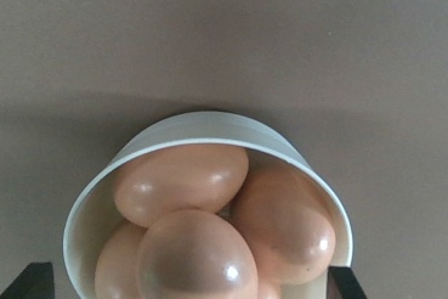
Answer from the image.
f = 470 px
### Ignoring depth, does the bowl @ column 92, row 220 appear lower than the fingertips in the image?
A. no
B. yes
A. no

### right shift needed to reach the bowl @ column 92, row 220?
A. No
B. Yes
A. No

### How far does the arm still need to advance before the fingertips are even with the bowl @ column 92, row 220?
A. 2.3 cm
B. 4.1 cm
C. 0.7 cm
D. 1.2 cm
B. 4.1 cm

